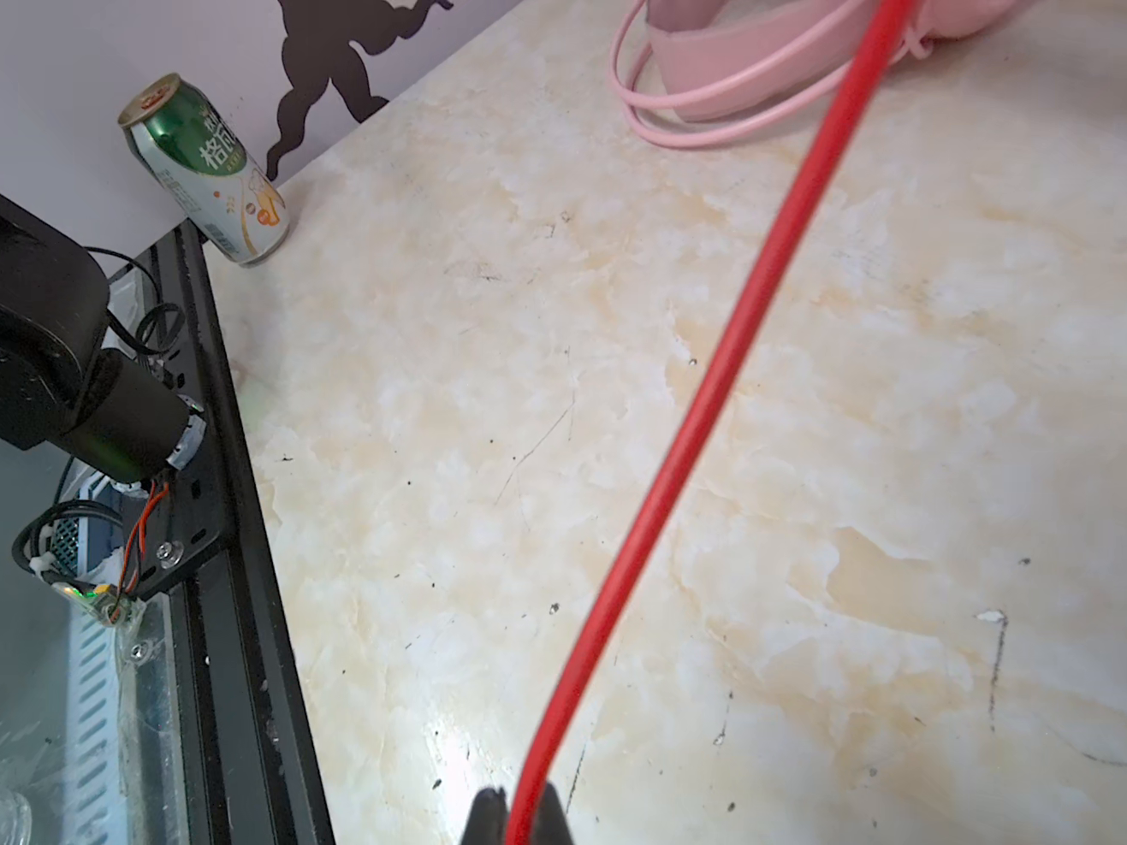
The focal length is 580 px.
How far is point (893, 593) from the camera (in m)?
0.194
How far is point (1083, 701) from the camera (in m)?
0.164
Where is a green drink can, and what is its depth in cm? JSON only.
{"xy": [181, 140], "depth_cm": 40.0}
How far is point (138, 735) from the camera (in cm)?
27.9
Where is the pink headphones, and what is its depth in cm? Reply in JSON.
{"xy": [729, 66], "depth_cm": 29.9}
